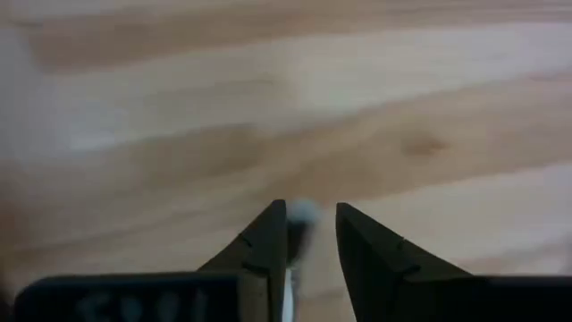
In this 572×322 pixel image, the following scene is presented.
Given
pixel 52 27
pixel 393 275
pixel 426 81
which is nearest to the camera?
pixel 393 275

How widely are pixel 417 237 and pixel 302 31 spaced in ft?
0.344

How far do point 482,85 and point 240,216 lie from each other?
0.369 feet

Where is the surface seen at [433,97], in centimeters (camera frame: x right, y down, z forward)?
(5.8, -2.6, 11.5)

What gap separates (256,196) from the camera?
0.119 meters

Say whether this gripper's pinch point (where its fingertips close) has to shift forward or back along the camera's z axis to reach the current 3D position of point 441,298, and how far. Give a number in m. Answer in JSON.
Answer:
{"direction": "back", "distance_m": 0.063}

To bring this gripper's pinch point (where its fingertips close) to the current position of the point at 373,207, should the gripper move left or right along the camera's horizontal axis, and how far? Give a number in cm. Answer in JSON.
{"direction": "right", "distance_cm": 2.7}

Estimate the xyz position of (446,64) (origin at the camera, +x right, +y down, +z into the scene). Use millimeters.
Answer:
(61, -38, 112)

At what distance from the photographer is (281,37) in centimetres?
10.1

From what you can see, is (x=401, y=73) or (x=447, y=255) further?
(x=447, y=255)

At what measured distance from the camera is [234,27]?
98 millimetres

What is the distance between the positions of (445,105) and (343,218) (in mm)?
67

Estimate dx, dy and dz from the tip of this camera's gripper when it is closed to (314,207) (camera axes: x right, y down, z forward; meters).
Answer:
(0.001, -0.001, 0.014)

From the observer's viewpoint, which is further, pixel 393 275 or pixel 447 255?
pixel 447 255

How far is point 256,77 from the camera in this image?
0.104 m

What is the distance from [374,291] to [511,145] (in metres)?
0.104

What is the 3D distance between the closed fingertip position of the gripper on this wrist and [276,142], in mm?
31

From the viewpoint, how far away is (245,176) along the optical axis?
0.380 ft

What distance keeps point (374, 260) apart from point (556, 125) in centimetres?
12.0

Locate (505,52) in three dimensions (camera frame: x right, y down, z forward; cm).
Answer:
(8.6, -4.4, 11.3)

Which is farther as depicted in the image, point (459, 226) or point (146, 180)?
point (459, 226)

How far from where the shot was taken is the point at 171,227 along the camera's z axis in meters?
0.119

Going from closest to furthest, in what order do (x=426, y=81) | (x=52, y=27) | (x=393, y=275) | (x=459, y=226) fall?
1. (x=393, y=275)
2. (x=52, y=27)
3. (x=426, y=81)
4. (x=459, y=226)

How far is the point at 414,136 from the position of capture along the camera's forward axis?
119 mm

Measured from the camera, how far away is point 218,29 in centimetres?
9.8

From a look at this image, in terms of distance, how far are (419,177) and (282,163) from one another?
6.1 cm

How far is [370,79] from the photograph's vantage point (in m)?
0.110
